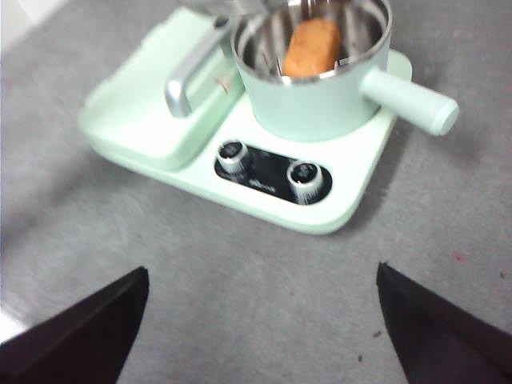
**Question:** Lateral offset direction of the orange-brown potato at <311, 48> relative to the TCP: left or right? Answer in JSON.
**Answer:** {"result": "right"}

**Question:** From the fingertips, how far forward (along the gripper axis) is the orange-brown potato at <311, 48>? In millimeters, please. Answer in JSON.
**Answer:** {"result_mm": 272}

